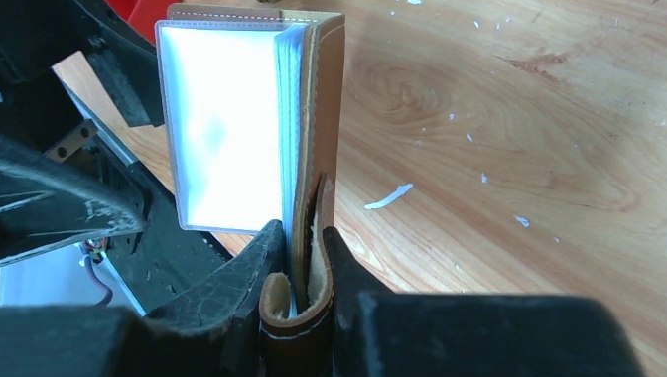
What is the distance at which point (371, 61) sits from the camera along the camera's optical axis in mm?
242

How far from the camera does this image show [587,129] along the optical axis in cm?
18.0

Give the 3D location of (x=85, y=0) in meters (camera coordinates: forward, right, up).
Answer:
(0.215, -0.130, 0.098)

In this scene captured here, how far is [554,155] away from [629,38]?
5.3cm

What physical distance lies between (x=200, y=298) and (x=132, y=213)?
0.095 metres

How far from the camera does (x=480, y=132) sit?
0.681ft

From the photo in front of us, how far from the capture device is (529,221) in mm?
196

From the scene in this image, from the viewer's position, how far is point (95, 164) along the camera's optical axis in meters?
0.427

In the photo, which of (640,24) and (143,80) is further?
(143,80)

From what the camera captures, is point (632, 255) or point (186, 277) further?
point (186, 277)

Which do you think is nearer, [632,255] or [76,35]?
[632,255]

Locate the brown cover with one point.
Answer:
(329, 92)

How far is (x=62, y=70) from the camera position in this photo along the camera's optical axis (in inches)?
20.33

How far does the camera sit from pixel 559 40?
0.184 metres

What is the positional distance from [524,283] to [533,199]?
0.128 ft

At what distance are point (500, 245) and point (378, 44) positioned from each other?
126 millimetres

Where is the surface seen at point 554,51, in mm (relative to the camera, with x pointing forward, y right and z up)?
(186, 96, 60)

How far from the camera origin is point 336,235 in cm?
12.8
